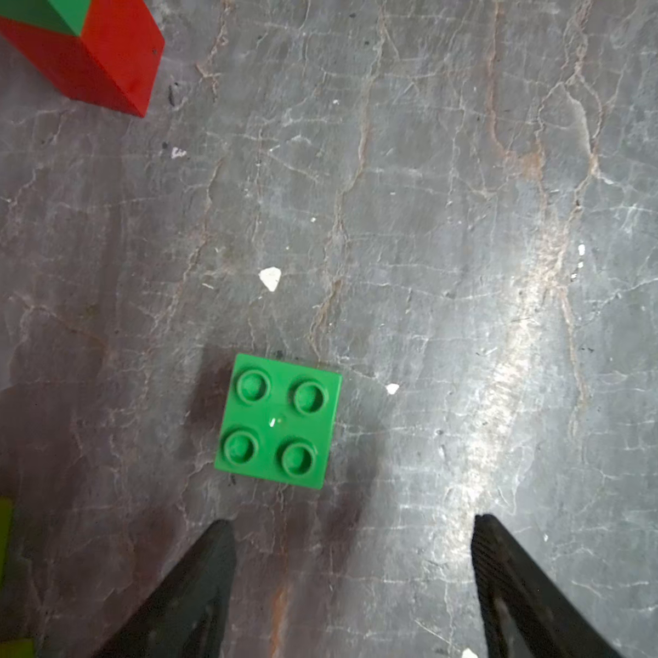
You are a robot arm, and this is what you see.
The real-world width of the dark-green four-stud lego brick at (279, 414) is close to 0.031 meters.
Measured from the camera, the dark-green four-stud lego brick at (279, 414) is 0.106 meters away.
